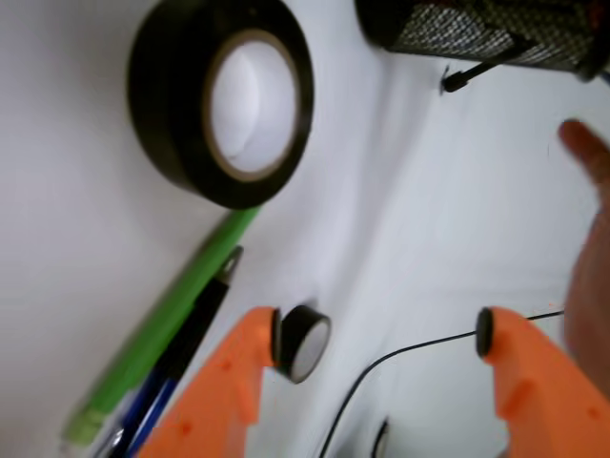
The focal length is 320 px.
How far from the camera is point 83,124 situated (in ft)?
0.252

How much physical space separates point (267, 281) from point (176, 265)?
2.33 inches

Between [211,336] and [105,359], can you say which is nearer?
[105,359]

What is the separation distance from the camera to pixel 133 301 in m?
0.104

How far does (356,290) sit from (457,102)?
26.1 centimetres

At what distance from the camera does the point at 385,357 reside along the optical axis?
0.524m

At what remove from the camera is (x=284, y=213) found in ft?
0.523

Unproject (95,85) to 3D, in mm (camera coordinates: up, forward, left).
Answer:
(35, 77, 52)

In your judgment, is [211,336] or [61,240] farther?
[211,336]

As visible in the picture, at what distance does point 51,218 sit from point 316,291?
166 mm

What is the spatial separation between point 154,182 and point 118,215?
0.54 inches

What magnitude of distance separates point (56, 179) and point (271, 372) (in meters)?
0.168

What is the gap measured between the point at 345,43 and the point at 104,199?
0.423 feet

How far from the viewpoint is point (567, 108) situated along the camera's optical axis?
41.1 centimetres

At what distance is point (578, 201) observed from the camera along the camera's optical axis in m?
0.457

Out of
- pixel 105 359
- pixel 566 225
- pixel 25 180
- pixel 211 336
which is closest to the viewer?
pixel 25 180

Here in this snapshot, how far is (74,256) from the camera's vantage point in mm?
84

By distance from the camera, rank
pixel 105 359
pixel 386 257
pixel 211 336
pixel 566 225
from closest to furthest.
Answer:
1. pixel 105 359
2. pixel 211 336
3. pixel 386 257
4. pixel 566 225

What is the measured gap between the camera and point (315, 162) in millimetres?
168

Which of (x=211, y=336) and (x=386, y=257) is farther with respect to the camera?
(x=386, y=257)

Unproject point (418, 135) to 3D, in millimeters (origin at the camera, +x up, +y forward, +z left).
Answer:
(92, 301, -95)

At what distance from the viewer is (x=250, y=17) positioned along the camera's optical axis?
0.293 feet

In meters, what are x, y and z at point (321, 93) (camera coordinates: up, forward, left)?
(0.066, 0.152, -0.003)
